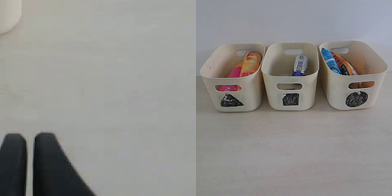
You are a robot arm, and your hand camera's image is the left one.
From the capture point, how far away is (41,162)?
99 millimetres

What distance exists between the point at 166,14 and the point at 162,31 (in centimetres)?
4.4

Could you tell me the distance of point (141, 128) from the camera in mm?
383

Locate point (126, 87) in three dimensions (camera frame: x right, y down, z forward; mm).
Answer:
(28, -11, 425)

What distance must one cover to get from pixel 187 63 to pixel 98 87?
109mm

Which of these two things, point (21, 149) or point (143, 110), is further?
point (143, 110)

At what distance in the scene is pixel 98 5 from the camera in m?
0.55

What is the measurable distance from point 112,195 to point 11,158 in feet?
0.78

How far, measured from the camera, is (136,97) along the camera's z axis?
41.5 cm

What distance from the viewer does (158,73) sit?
44.8cm

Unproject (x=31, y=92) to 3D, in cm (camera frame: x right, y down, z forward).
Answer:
(-6.5, -0.5, 40.4)

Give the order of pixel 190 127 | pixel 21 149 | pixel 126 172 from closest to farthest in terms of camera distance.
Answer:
pixel 21 149
pixel 126 172
pixel 190 127

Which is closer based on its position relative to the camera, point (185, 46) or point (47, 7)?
point (185, 46)

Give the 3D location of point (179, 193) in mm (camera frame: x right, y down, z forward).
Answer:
(60, 71, 336)

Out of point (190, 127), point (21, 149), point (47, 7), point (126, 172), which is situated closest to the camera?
point (21, 149)

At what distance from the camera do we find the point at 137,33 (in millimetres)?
505

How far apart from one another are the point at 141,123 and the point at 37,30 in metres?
0.18

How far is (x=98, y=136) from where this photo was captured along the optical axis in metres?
0.37

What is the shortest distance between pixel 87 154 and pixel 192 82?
0.15 metres

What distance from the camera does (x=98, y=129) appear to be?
37.7cm

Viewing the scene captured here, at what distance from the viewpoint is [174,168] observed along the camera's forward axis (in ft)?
1.16

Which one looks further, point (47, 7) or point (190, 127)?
point (47, 7)
